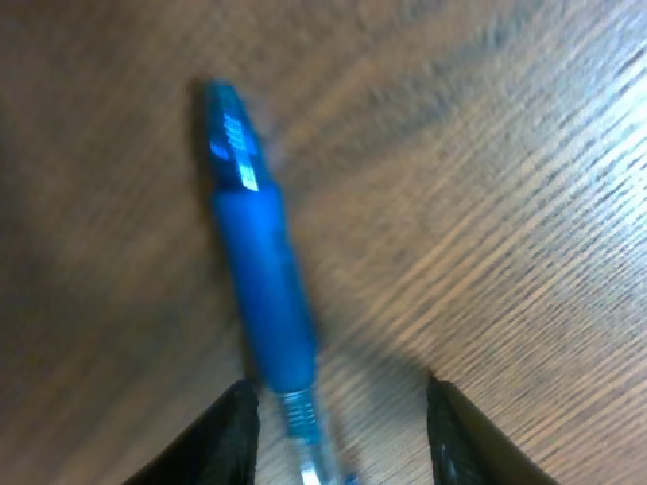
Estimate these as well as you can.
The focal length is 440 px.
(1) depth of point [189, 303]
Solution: That's 9.4 centimetres.
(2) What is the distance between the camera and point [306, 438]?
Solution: 9.8 centimetres from the camera.
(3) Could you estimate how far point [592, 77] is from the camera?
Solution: Somewhere near 7.1 centimetres.
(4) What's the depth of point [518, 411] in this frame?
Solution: Looks like 9.8 centimetres.
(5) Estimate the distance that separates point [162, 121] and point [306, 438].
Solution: Estimated: 7.3 centimetres.
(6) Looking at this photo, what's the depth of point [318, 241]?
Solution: 8.6 centimetres from the camera.
